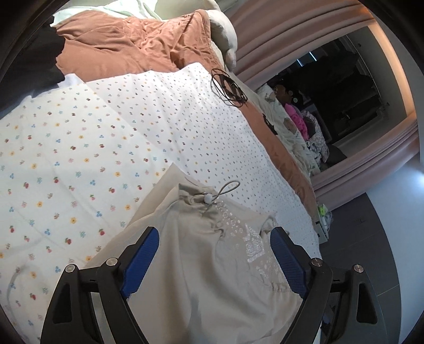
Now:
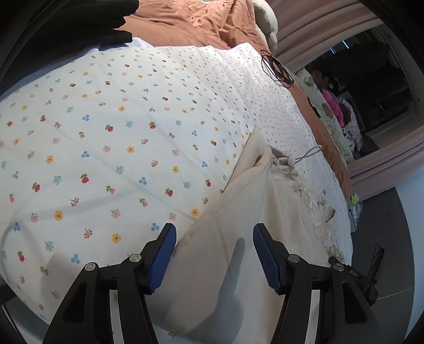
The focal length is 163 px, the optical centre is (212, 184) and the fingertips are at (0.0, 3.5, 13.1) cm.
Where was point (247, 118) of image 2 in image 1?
[169, 151]
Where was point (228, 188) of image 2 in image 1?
[118, 236]
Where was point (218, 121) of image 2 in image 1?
[124, 163]
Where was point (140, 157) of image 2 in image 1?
[46, 211]
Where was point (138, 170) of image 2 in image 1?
[44, 222]
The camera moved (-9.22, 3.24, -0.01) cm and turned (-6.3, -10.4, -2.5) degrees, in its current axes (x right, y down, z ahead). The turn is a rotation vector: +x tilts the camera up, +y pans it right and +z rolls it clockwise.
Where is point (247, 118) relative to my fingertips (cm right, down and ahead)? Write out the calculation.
In image 1: (169, 151)
Lens distortion: too large to triangulate
Estimated depth: about 29.7 cm
Right of the camera: about 6.8 cm
Down from the camera: about -12.9 cm
From the fingertips = (right, down, depth) - fingertips = (6.8, -12.9, 29.7) - (0.0, 3.5, 13.1) = (6.8, -16.4, 16.6) cm
If I closed now, would that point be between the fingertips? no
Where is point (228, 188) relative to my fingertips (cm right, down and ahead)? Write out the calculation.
In image 1: (118, 236)
Lens distortion: too large to triangulate
Estimated depth: about 17.4 cm
Right of the camera = (x - centre x) * depth / focal length = (228 - 212) * 17.4 / 163 = 1.7 cm
Down from the camera = (y - centre y) * depth / focal length = (188 - 184) * 17.4 / 163 = 0.4 cm
From the fingertips = (right, down, depth) - fingertips = (1.7, 0.4, 17.4) - (0.0, 3.5, 13.1) = (1.7, -3.1, 4.3) cm
If I closed now, would that point be between the fingertips? no
